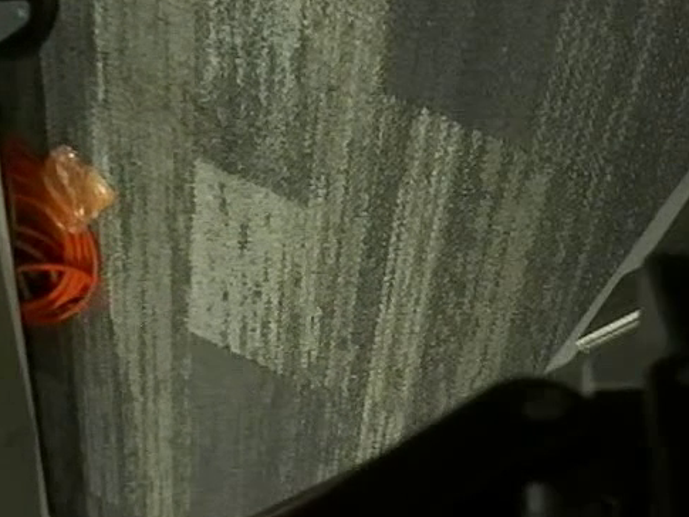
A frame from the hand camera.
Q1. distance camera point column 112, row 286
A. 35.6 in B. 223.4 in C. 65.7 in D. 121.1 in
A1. C

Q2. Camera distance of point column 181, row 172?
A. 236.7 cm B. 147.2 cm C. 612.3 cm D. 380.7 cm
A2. B

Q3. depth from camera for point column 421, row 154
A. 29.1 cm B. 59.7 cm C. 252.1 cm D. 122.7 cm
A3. D

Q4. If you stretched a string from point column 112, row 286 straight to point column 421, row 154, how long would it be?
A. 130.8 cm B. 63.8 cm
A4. B

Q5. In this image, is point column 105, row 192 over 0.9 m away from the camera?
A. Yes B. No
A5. A

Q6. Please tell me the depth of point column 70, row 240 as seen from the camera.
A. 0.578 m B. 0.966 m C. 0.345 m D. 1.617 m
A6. D

